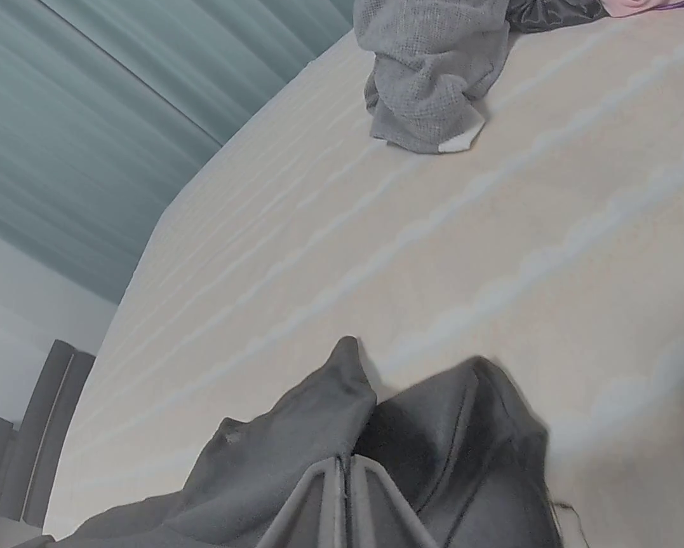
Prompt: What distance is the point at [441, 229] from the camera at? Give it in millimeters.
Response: Maybe 213mm.

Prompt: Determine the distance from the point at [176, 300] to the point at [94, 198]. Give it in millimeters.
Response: That's roughly 1565mm.

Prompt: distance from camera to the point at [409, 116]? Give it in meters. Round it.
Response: The depth is 0.24m.

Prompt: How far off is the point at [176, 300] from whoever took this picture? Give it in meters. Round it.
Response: I'd say 0.51m.

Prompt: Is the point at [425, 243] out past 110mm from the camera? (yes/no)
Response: Yes.

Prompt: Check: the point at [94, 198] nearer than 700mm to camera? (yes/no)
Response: No.

